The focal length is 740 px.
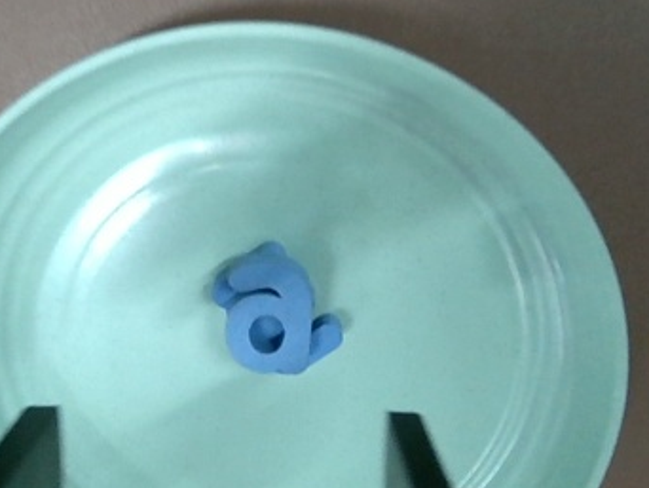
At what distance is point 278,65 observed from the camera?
0.183 meters

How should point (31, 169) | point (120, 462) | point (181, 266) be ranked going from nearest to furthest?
point (31, 169) → point (181, 266) → point (120, 462)

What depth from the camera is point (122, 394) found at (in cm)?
22.6

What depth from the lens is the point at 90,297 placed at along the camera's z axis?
21.5 cm

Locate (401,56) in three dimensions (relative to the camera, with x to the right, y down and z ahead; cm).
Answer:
(1.8, -4.5, 17.4)

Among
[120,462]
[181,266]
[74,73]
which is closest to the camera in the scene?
[74,73]

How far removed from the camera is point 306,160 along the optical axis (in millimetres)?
201

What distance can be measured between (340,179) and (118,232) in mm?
65

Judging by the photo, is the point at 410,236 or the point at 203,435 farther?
the point at 203,435

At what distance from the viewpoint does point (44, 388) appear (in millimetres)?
223

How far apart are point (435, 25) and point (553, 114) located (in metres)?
0.042

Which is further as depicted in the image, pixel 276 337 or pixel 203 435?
pixel 203 435

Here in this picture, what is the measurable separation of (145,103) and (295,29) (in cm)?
4.7

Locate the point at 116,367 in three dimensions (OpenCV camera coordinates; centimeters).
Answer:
(-6.3, 3.7, 22.3)

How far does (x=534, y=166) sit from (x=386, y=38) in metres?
0.052

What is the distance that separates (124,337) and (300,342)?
2.18 inches

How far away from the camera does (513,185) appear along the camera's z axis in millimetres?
194

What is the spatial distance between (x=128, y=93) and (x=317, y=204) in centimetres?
6.0

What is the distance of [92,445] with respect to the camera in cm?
23.1

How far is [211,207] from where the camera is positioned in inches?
8.14

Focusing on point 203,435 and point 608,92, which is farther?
point 203,435

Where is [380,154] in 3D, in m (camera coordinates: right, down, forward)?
(0.015, -0.024, 0.200)

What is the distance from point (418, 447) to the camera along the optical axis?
0.468ft
